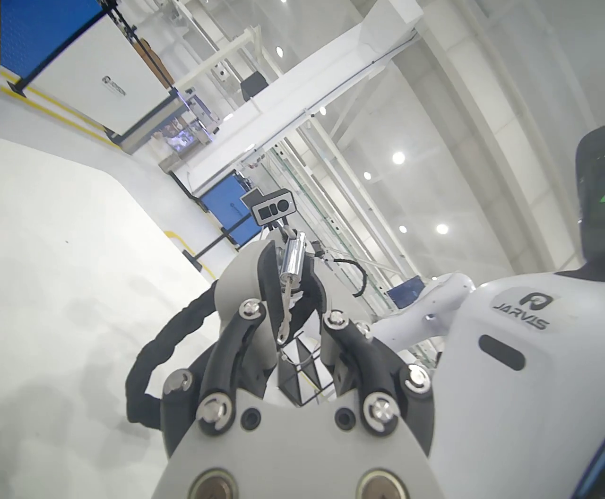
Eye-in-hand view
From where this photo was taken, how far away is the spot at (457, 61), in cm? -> 314.9 centimeters.
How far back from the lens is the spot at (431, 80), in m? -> 3.580 meters.
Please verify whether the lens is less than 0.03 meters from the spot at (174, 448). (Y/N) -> N.
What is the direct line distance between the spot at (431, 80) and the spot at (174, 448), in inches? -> 204.2 inches.
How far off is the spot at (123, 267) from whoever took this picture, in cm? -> 40.5 centimeters.
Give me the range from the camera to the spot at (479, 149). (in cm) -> 358.5 centimeters.
